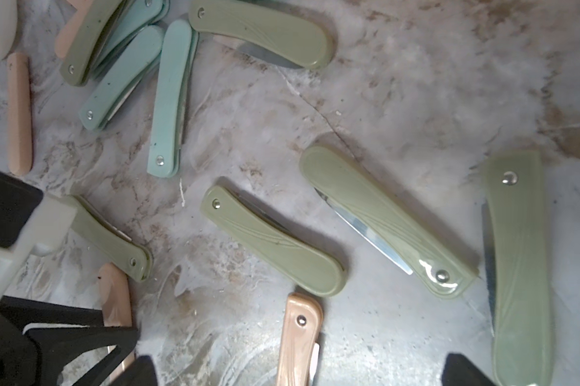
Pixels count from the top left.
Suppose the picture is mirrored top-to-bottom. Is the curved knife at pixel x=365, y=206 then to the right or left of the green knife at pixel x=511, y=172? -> Left.
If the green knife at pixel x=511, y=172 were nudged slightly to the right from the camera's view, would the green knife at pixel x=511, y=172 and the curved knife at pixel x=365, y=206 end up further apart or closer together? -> Further apart.
